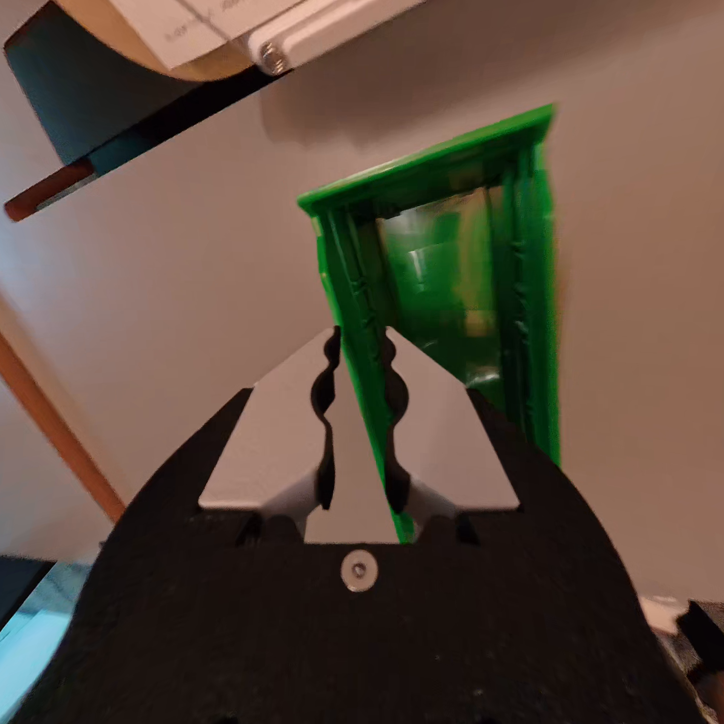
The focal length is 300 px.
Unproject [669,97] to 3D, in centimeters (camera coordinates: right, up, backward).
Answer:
(18.8, 16.1, -18.5)

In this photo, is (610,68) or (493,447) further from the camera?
(610,68)

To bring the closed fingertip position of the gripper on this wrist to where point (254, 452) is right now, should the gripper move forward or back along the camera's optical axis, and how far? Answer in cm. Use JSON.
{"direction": "back", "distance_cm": 7.8}

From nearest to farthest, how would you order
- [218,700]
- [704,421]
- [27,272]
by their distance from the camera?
[218,700] → [704,421] → [27,272]

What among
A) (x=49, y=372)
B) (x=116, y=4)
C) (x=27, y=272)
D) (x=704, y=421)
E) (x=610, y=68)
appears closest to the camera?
(x=116, y=4)

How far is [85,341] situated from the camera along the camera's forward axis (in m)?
0.40

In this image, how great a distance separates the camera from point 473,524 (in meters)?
0.06

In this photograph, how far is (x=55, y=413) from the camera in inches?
19.00

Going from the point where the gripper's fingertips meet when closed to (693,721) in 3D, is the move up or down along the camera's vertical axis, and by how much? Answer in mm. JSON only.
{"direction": "down", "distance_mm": 60}

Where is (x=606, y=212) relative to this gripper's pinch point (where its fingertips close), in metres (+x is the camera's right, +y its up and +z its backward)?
(0.173, 0.092, -0.063)

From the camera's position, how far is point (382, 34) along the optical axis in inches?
8.11

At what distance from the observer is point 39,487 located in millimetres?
554

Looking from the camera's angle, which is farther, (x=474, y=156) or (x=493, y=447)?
(x=474, y=156)

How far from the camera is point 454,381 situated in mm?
99

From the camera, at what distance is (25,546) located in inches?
27.09

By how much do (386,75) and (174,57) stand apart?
141 millimetres

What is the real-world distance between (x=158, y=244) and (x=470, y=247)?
307mm

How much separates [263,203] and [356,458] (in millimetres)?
289

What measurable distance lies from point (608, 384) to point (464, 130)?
0.24m

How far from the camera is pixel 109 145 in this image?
0.29m

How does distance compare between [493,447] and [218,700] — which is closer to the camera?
[218,700]

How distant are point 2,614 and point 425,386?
1.28 metres

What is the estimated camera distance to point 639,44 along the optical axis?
0.18 meters

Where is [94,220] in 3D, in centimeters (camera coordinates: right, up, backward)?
(-28.3, 15.0, -32.2)

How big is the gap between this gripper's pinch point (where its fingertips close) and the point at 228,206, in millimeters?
220

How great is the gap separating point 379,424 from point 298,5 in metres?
0.20

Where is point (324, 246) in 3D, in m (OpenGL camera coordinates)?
(-0.019, 0.059, -0.155)
